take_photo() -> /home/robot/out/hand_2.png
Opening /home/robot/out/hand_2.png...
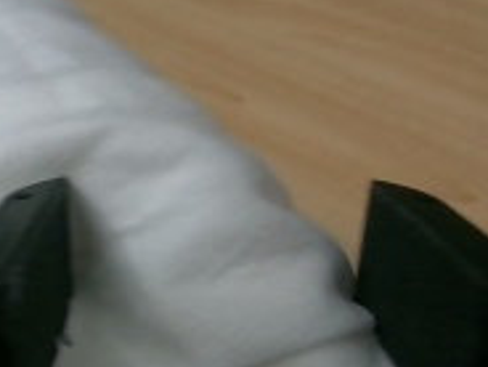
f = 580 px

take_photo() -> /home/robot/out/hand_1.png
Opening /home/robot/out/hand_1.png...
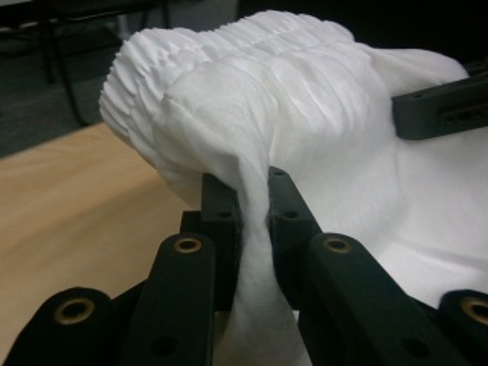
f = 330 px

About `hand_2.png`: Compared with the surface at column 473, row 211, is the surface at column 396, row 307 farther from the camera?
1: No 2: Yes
1: No
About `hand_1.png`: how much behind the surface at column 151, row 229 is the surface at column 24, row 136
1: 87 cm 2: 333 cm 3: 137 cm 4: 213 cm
1: 87 cm
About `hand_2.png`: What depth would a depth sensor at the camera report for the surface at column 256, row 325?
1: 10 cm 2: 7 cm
1: 10 cm
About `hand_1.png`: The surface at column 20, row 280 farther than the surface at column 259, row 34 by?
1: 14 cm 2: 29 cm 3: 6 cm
3: 6 cm
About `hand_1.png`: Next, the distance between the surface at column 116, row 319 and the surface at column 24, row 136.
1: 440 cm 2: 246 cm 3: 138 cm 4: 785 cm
3: 138 cm
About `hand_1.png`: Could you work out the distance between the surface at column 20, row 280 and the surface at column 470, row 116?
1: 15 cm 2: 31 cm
2: 31 cm
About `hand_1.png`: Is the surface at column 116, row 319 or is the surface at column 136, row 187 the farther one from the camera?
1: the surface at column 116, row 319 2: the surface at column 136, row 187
2: the surface at column 136, row 187
